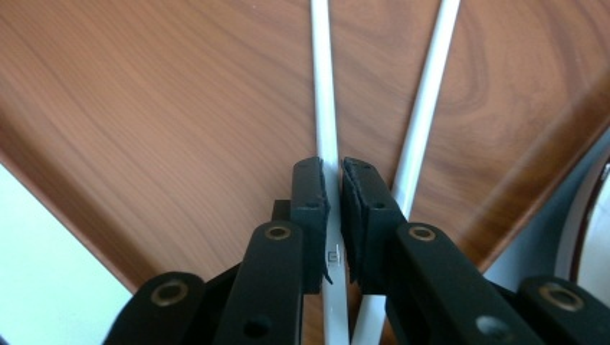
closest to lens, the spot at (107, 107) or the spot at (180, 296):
the spot at (180, 296)
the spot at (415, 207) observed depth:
111 millimetres
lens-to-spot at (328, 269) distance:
93 millimetres
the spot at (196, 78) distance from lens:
115 millimetres
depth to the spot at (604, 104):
110 millimetres
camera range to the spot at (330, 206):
97 millimetres
